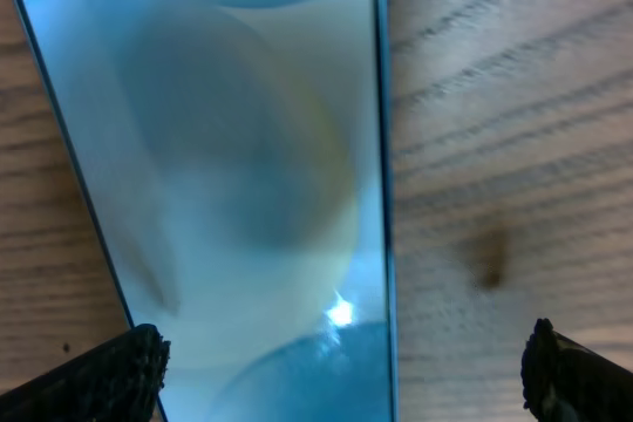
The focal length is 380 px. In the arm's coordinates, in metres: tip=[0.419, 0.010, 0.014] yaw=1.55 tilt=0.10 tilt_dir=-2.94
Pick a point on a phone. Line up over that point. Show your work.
Phone: pixel (220, 94)
Going straight down, the gripper lands at: (347, 321)
Offset right in the image ≈ -0.028 m
Offset up in the image ≈ 0.059 m
Image right, in the arm's axes = (cos(yaw), sin(yaw)) = (cos(1.55), sin(1.55)) = (0.021, 1.000)
Image up, in the arm's axes = (-sin(yaw), cos(yaw)) = (-1.000, 0.021)
Move = offset right × image right + offset up × image up = -0.028 × (0.021, 1.000) + 0.059 × (-1.000, 0.021) = (-0.060, -0.027) m
Target = tip + move = (0.419, 0.010) + (-0.060, -0.027) = (0.359, -0.017) m
Length of the move = √((-0.060)² + (-0.027)²) = 0.066 m
Lined up to begin with (within 0.02 m)? 0.066 ≥ 0.02, so no
